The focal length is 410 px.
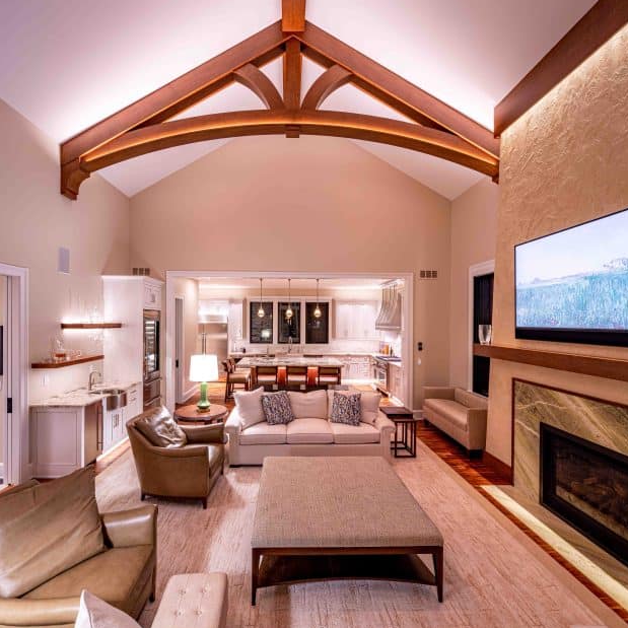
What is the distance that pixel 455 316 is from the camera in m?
7.26

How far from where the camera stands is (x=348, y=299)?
11.4 m

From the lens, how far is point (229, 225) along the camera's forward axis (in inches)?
281

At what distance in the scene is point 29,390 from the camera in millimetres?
4414

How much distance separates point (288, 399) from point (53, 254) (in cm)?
332

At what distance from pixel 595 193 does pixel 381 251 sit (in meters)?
4.32

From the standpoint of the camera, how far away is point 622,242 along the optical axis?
2.76 metres

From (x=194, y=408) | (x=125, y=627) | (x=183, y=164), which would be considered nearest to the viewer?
(x=125, y=627)

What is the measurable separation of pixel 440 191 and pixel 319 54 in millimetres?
3476

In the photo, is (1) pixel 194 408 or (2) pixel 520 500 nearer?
(2) pixel 520 500

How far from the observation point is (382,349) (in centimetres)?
1098

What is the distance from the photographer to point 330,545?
265cm

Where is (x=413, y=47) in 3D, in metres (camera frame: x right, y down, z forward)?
(0.99, -2.68, 4.06)

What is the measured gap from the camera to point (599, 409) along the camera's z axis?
3.14m

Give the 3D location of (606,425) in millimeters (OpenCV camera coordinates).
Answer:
(2132, 811, 3076)

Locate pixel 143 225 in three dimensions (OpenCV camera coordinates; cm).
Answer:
(-297, -154, 706)

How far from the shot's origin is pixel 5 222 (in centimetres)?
397

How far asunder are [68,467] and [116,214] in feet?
12.7

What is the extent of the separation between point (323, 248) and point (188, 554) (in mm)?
5172

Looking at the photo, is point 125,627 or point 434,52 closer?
point 125,627

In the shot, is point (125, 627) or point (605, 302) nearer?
point (125, 627)

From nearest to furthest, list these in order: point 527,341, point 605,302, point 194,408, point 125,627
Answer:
point 125,627 < point 605,302 < point 527,341 < point 194,408

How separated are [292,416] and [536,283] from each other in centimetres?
313
